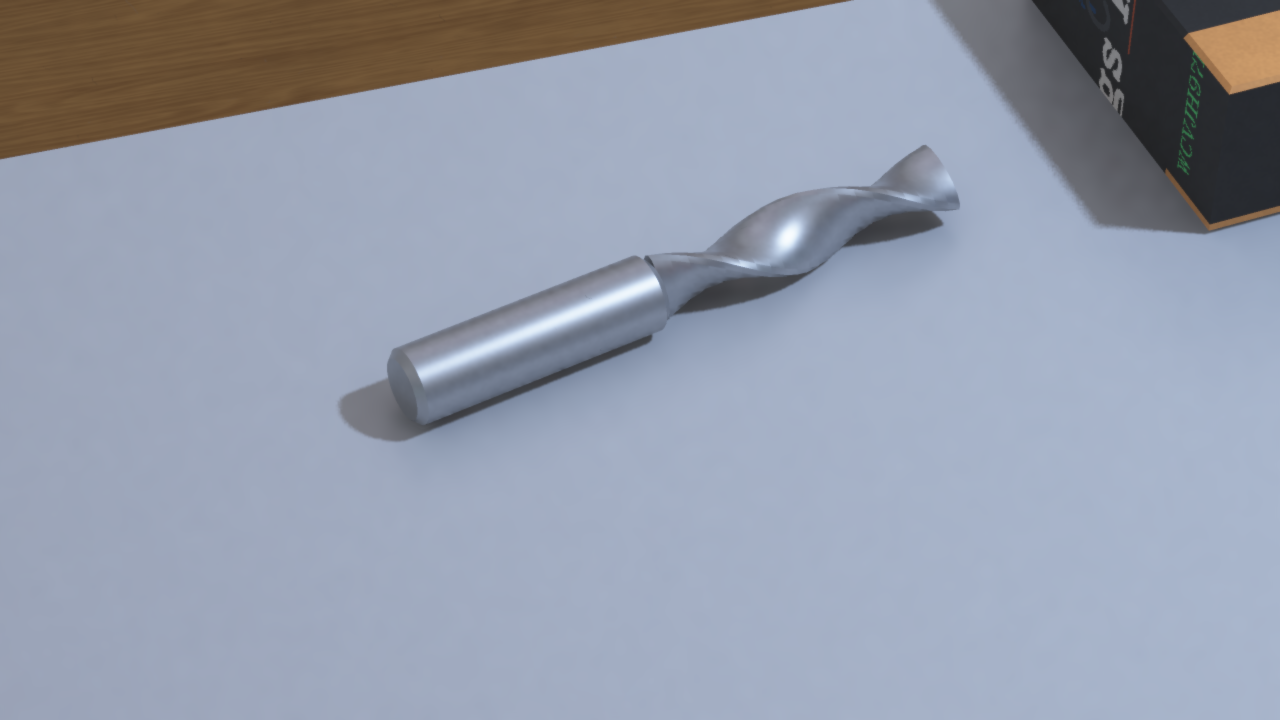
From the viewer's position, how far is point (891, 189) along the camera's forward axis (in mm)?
564

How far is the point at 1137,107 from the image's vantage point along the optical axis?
586 millimetres

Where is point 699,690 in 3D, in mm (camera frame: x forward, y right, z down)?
(500, 9, 48)

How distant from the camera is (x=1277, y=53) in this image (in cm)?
55.8

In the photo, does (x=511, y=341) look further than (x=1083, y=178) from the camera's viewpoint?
No

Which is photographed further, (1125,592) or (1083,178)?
(1083,178)

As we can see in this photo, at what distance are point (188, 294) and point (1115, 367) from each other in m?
0.149

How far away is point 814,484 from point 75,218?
0.135m

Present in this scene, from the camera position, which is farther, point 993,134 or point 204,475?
point 993,134

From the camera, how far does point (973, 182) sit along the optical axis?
582 millimetres

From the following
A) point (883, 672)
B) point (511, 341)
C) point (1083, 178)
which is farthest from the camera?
point (1083, 178)

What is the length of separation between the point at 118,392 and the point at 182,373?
1.1 cm

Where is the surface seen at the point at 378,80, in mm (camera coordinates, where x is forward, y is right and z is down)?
(1983, -149, -160)

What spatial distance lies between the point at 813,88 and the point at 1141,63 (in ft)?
0.188

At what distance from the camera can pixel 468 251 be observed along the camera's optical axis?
56.9 centimetres

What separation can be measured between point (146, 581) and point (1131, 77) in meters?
0.189

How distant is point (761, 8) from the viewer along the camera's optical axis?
2032mm

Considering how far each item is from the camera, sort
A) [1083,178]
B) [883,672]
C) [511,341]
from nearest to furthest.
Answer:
1. [883,672]
2. [511,341]
3. [1083,178]

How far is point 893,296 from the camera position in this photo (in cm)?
56.1

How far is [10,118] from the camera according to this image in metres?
1.958

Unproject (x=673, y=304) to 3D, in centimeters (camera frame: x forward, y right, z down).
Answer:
(55.3, 0.5, -0.9)

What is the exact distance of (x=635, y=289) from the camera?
1.788 ft

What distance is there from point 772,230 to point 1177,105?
71mm
